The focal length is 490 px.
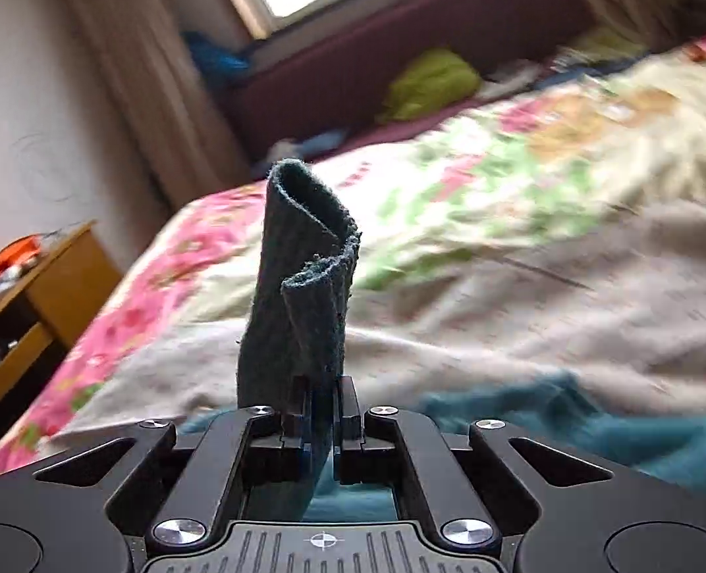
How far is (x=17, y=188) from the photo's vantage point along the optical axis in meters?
1.681

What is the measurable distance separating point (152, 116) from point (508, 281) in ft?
7.118

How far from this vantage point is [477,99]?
1589 mm

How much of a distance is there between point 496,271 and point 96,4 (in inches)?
96.44

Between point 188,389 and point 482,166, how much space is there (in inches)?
21.73

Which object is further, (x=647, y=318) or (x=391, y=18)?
(x=391, y=18)

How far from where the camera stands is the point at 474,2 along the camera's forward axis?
1683mm

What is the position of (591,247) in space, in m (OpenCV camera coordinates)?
(0.240, -0.037, 0.452)

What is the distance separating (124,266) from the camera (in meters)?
2.129

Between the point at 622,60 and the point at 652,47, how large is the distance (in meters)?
0.177

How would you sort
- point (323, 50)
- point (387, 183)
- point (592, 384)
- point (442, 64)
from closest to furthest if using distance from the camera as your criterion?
point (592, 384), point (387, 183), point (442, 64), point (323, 50)

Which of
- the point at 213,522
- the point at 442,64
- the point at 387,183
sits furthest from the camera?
the point at 442,64

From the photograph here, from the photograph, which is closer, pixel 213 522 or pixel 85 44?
pixel 213 522

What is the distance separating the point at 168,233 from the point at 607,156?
3.572ft

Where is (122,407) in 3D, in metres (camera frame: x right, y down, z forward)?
(-0.297, 0.160, 0.574)

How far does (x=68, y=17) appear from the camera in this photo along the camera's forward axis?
1.962m

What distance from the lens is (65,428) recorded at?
0.600 m

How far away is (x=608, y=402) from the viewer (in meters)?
0.300

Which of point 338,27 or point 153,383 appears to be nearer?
point 153,383

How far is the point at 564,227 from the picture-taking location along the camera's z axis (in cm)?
49.2

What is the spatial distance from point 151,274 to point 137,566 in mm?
1112

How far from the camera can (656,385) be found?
29.3 centimetres

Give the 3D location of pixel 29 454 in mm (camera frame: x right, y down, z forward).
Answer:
(-496, 268, 608)
